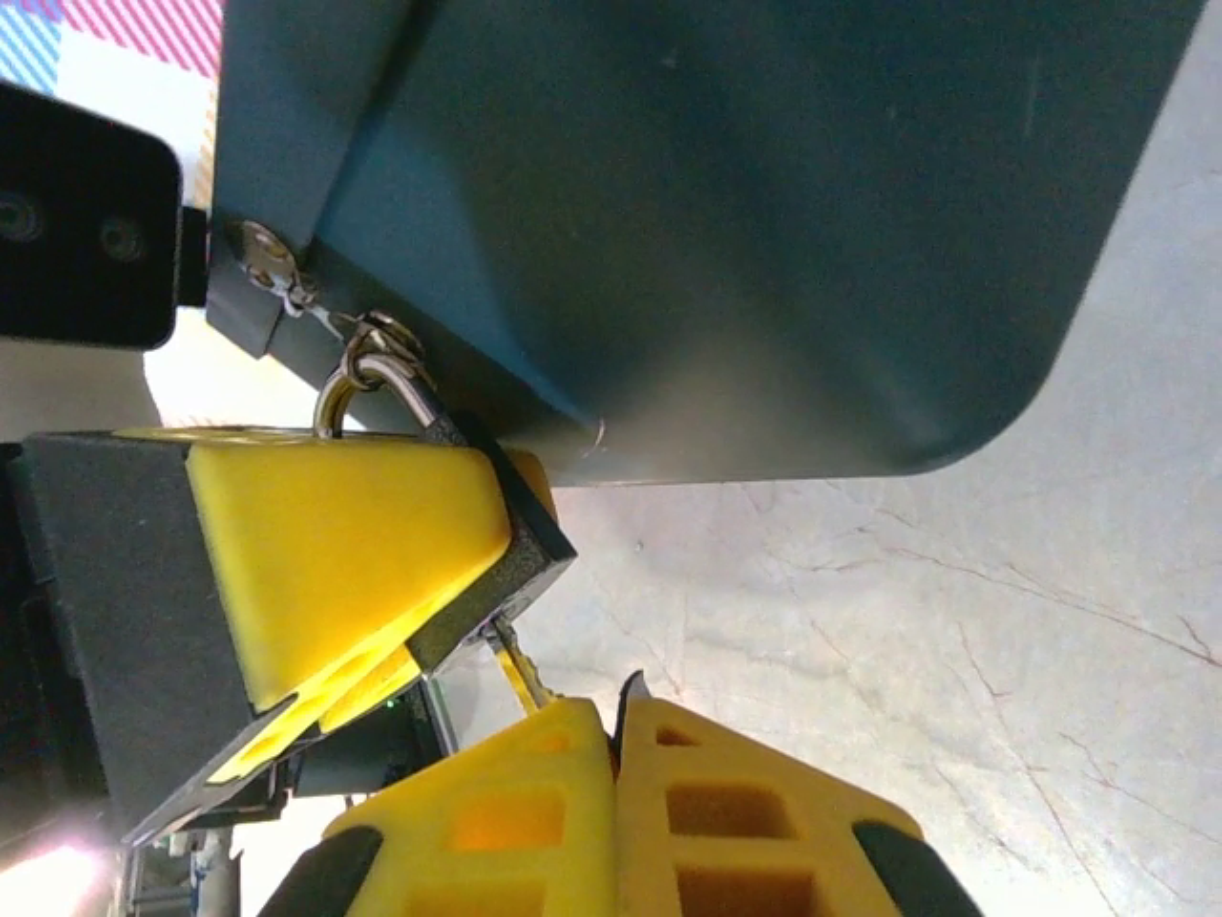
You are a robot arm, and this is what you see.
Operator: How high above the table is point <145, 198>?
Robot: 165 millimetres
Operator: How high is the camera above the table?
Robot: 155 millimetres
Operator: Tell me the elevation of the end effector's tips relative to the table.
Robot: 102 millimetres
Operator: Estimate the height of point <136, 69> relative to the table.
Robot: 207 millimetres
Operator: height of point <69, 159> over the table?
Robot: 177 millimetres
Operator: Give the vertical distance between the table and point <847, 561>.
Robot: 0 millimetres
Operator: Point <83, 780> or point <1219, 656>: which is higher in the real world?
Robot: point <83, 780>
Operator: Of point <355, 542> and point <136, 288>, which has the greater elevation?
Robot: point <136, 288>
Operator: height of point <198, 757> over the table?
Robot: 146 millimetres
